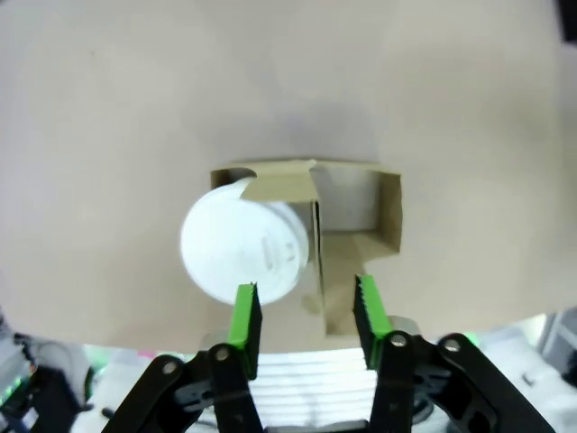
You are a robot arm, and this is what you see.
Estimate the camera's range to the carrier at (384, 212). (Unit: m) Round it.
0.38
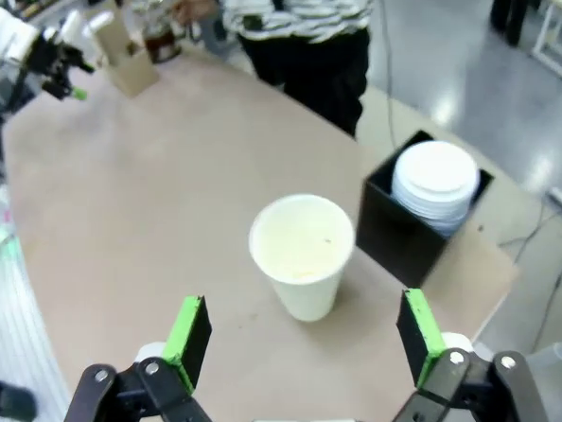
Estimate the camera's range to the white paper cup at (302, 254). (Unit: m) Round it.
0.37
